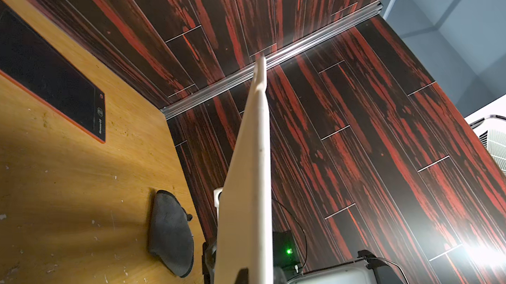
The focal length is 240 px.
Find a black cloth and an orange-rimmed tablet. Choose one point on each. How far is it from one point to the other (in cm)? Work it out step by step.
Black cloth: at (171, 232), depth ≈ 50.3 cm
Orange-rimmed tablet: at (34, 67), depth ≈ 37.1 cm
Gap in the image plane ≈ 33.6 cm
Depth gap = 50.3 - 37.1 = 13.2 cm
Total distance = √(gap in the image plane² + depth gap²) = √(33.6² + 13.2²) = 36.1 cm
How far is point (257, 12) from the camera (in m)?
0.717
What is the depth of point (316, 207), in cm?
76.9
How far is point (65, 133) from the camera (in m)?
0.379
